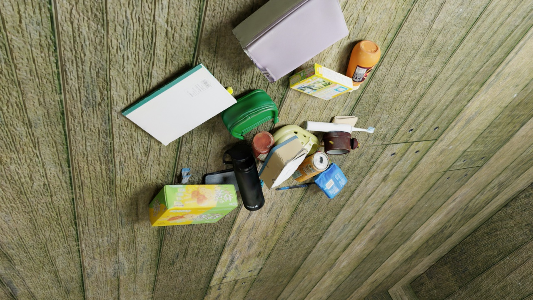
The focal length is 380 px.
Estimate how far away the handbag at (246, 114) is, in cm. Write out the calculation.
Edge pixels: (225, 126), (274, 103)
Actual size ~ 13.3 cm
Size in pixels = sqrt((274 - 225)**2 + (126 - 103)**2) = 54 px
Distance = focal length * actual size / size in pixels = 380 * 13.3 / 54 = 93.6 cm
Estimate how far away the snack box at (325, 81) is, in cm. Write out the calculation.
Edge pixels: (297, 72), (351, 91)
Actual size ~ 13.9 cm
Size in pixels = sqrt((351 - 297)**2 + (91 - 72)**2) = 57 px
Distance = focal length * actual size / size in pixels = 380 * 13.9 / 57 = 92.7 cm
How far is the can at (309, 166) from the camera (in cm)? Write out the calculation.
Edge pixels: (292, 176), (328, 157)
Actual size ~ 12.3 cm
Size in pixels = sqrt((328 - 292)**2 + (176 - 157)**2) = 41 px
Distance = focal length * actual size / size in pixels = 380 * 12.3 / 41 = 114.0 cm
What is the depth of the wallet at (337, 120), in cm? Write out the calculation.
Edge pixels: (319, 144), (357, 119)
Actual size ~ 13.9 cm
Size in pixels = sqrt((357 - 319)**2 + (144 - 119)**2) = 45 px
Distance = focal length * actual size / size in pixels = 380 * 13.9 / 45 = 117.4 cm
